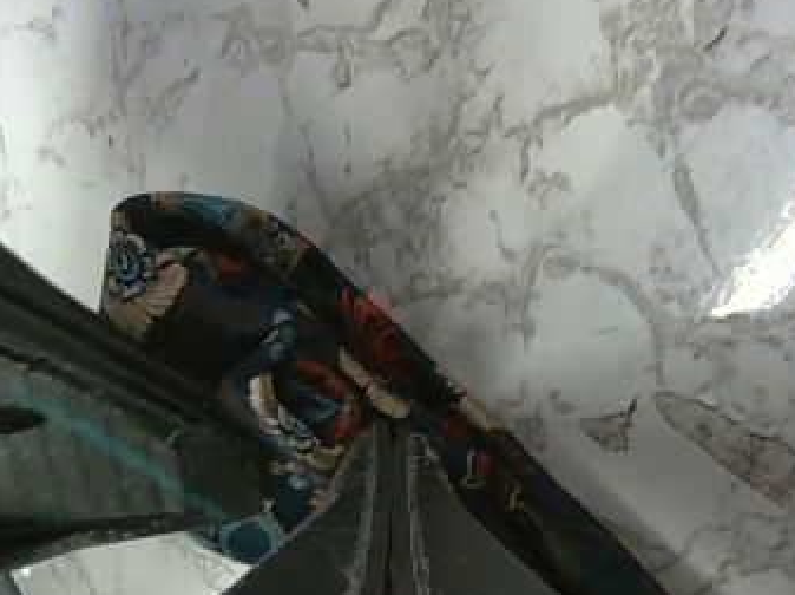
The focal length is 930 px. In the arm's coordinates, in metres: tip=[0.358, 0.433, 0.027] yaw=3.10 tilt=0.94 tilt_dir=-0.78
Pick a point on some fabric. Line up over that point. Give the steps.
Fabric: pixel (213, 286)
Spot straight below the gripper: (451, 430)
Gap right in the picture ≈ -0.025 m
Gap up in the picture ≈ 0.027 m
Picture right, in the arm's axes = (cos(yaw), sin(yaw)) = (cos(3.10), sin(3.10)) = (-0.999, 0.042)
Picture up, in the arm's axes = (-sin(yaw), cos(yaw)) = (-0.042, -0.999)
Move = gap right × picture right + gap up × picture up = -0.025 × (-0.999, 0.042) + 0.027 × (-0.042, -0.999) = (0.024, -0.028) m
Goal = tip + move = (0.358, 0.433) + (0.024, -0.028) = (0.382, 0.405) m
Distance to move = √(0.024² + (-0.028)²) = 0.037 m
Lined up before moving (within 0.02 m)? 0.037 ≥ 0.02, so no
